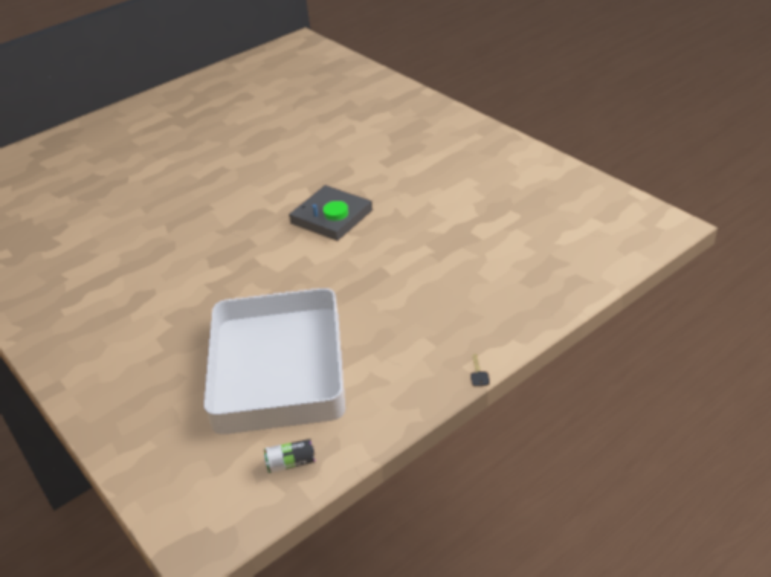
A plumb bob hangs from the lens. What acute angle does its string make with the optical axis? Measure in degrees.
50
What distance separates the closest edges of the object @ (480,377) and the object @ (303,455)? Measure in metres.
0.193
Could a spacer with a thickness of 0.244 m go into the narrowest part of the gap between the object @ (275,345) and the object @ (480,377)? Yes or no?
no
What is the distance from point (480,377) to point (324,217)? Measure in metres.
0.365
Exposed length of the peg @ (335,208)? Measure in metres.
0.010
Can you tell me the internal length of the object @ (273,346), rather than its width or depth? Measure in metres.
0.184
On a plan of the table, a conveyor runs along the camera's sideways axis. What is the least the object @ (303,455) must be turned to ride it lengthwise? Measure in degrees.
13
